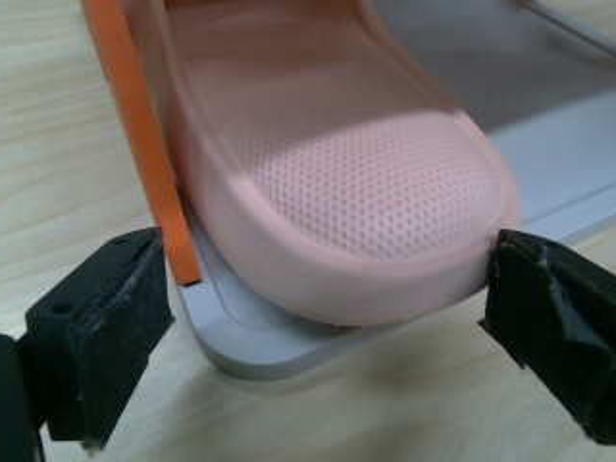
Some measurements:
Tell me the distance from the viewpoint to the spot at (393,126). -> around 0.120 m
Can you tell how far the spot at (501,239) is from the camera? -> around 0.097 m
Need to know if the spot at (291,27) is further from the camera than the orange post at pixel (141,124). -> yep
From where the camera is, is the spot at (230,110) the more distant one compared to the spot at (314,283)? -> yep
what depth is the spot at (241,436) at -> around 0.106 m
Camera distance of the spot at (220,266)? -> around 0.124 m
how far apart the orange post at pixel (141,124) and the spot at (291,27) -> around 0.084 m
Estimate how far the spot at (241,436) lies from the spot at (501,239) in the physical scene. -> around 0.080 m
